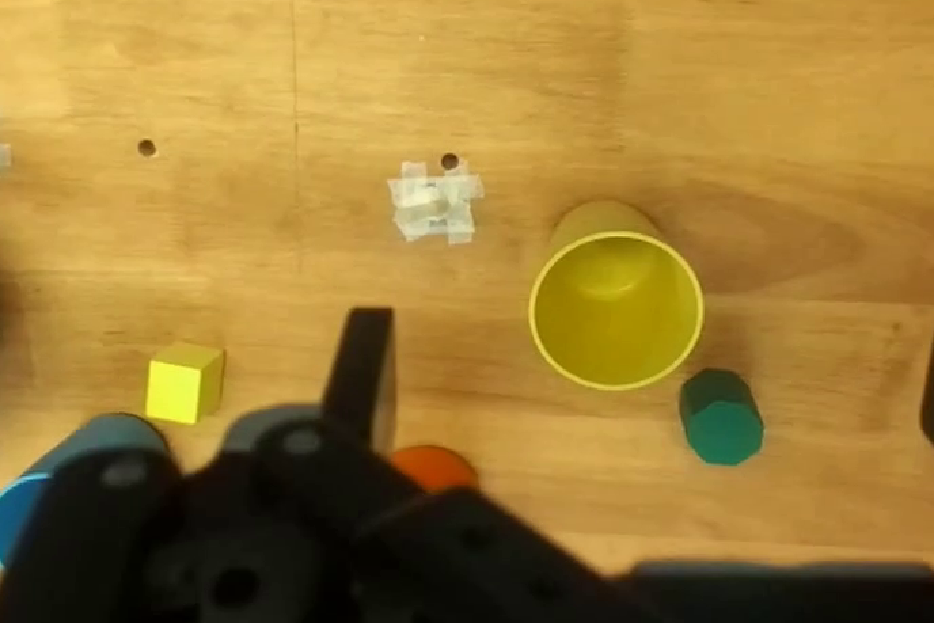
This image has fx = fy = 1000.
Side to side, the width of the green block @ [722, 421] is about 0.039m.
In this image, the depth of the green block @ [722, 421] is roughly 0.511m.
